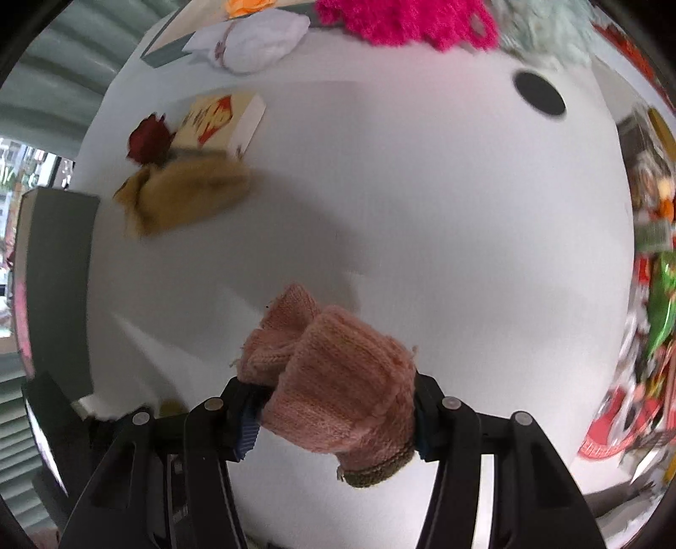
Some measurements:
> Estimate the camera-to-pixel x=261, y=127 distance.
15.2cm
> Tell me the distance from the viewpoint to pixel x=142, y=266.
18.0cm
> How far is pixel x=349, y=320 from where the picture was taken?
8.2cm
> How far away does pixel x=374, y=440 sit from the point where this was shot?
7.2cm
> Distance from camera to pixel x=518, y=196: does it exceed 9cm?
Yes
